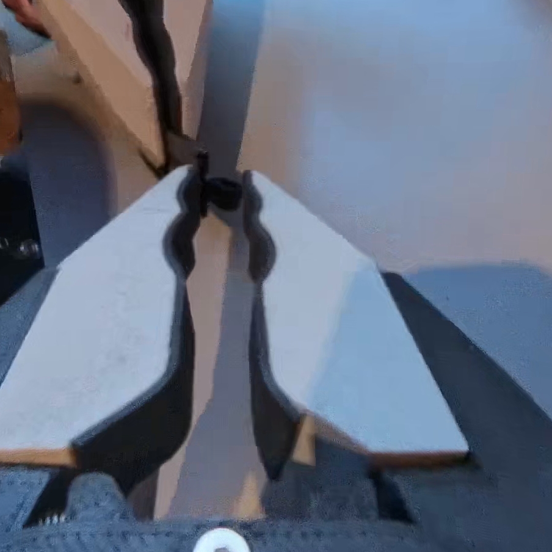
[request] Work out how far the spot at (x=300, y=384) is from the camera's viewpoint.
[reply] 7.6cm.
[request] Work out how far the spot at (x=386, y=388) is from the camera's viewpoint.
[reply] 7.8cm.
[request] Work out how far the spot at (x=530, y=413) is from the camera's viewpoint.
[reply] 7.6cm.
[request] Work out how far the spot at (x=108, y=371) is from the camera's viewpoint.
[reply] 7.4cm.
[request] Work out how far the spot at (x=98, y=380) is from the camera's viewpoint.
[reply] 7.3cm.
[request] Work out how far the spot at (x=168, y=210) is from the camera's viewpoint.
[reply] 11.1cm.
